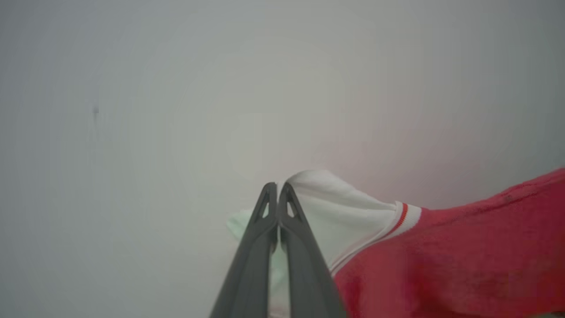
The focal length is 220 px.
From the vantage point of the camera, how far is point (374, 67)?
32.0cm

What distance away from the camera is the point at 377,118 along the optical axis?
325mm

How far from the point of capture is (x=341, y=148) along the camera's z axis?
1.061 feet

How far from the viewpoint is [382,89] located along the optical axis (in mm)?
324

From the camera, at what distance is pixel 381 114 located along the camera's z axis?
32.5 centimetres
